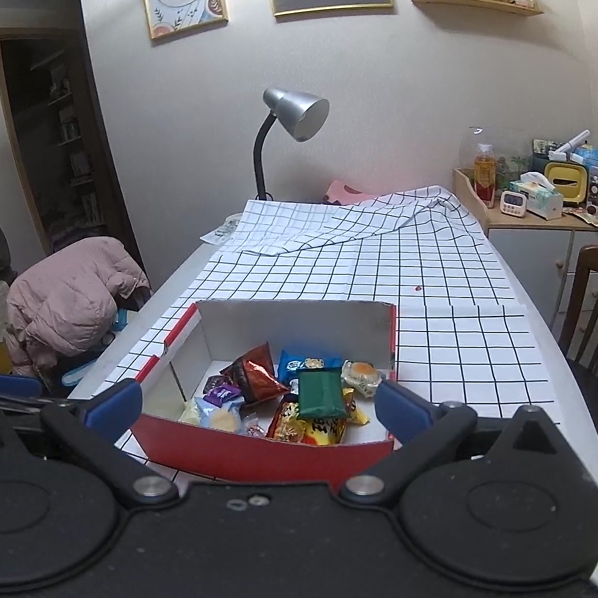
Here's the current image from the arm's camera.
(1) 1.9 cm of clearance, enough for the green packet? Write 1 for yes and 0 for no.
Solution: 0
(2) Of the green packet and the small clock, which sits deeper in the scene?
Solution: the small clock
